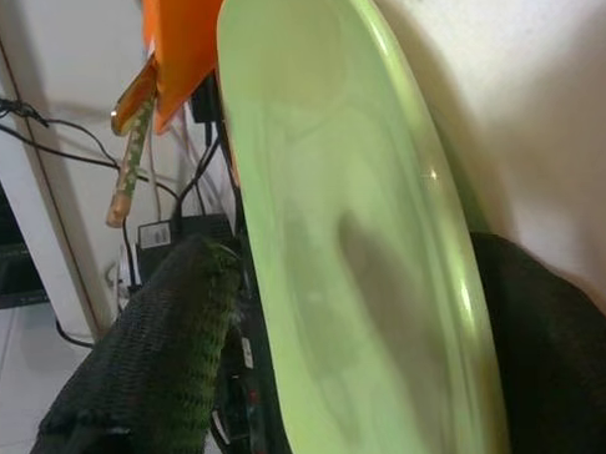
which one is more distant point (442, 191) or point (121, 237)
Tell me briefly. Looks like point (121, 237).
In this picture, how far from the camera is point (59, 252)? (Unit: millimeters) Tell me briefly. Roughly 622 millimeters from the viewpoint.
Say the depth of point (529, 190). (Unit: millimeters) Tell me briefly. 80 millimeters from the camera.
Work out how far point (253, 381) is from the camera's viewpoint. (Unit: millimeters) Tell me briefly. Depth: 405 millimeters.
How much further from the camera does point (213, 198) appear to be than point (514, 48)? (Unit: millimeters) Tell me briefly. The gap is 526 millimeters.
